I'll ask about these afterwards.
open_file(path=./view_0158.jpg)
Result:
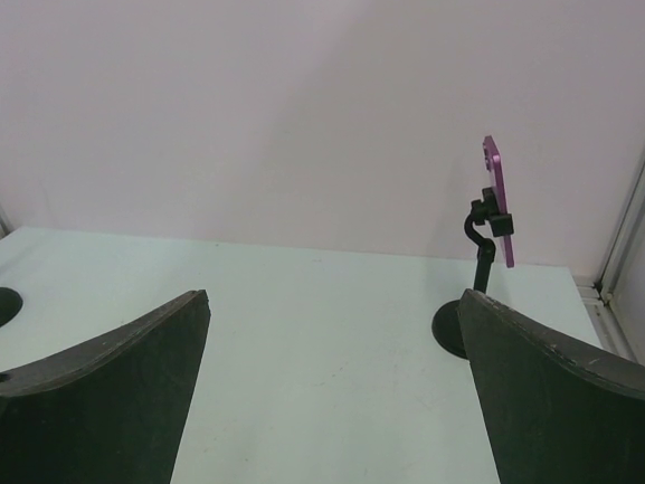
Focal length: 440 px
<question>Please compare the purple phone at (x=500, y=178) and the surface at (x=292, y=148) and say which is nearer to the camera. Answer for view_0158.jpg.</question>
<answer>purple phone at (x=500, y=178)</answer>
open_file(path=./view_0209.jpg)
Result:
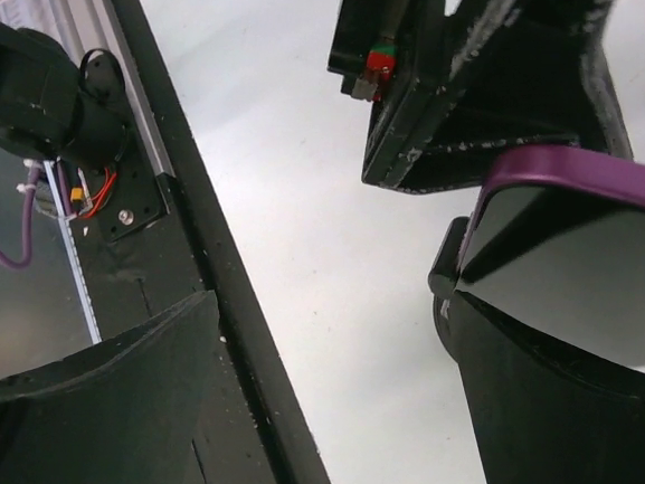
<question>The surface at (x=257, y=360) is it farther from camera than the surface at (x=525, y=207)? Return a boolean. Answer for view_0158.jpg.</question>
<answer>False</answer>
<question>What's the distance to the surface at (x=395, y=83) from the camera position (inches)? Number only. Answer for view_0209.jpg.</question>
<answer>4.5</answer>
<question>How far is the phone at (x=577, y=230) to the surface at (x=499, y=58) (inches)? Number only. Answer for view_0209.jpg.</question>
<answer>1.7</answer>
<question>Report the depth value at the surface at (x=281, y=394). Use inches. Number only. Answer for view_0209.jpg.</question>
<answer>14.5</answer>
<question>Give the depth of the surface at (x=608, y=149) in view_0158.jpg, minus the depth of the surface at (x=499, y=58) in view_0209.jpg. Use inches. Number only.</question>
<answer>20.4</answer>
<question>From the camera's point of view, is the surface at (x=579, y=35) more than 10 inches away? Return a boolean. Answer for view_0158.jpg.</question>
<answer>True</answer>
